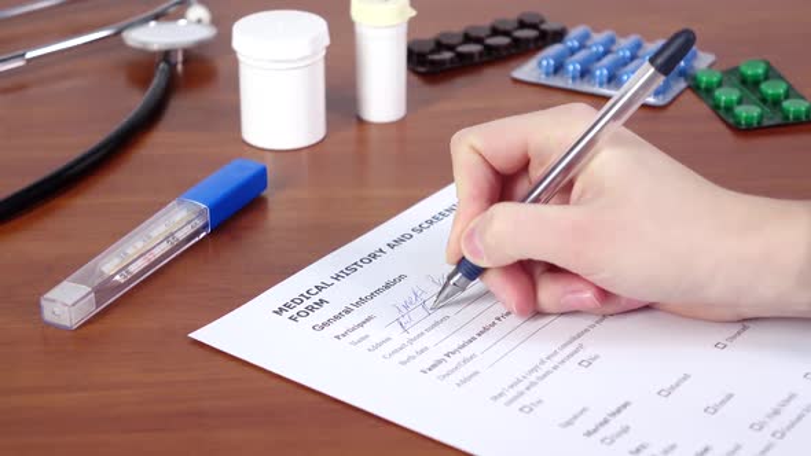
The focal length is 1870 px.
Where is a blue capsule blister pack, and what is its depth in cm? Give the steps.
Position in the image: (605, 65)
Endpoints: (517, 67), (711, 63)
Span in pixels = sqrt((711 - 517)^2 + (67 - 63)^2) = 194 px
Actual span: about 9.9 cm
Depth = focal length * actual span / span in pixels = 1870 * 9.9 / 194 = 95.4 cm
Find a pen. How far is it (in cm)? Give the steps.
Position in the image: (586, 142)
Endpoints: (432, 306), (690, 32)
Span in pixels = sqrt((690 - 432)^2 + (306 - 32)^2) = 376 px
Actual span: about 15.0 cm
Depth = focal length * actual span / span in pixels = 1870 * 15.0 / 376 = 74.6 cm
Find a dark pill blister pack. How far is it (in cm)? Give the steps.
Position in the image: (483, 43)
Endpoints: (408, 59), (564, 26)
Span in pixels = sqrt((564 - 408)^2 + (59 - 26)^2) = 159 px
Actual span: about 8.3 cm
Depth = focal length * actual span / span in pixels = 1870 * 8.3 / 159 = 97.6 cm
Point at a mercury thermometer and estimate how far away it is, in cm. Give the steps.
Position in the image: (153, 243)
Endpoints: (46, 320), (263, 166)
Span in pixels = sqrt((263 - 46)^2 + (320 - 166)^2) = 266 px
Actual span: about 11.2 cm
Depth = focal length * actual span / span in pixels = 1870 * 11.2 / 266 = 78.7 cm
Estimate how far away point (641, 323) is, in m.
0.75
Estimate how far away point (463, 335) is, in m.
0.74
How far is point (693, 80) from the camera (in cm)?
94.7
